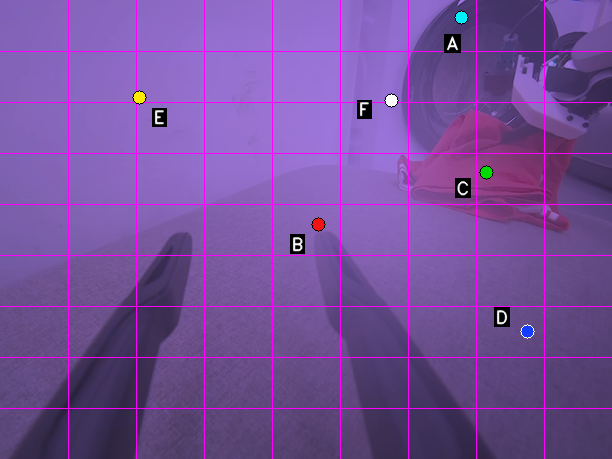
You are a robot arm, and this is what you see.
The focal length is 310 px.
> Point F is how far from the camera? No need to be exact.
About 1.07 meters.
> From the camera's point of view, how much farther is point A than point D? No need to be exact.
About 0.71 meters.
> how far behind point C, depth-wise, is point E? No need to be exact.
About 0.08 meters.
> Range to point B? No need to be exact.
About 0.34 meters.
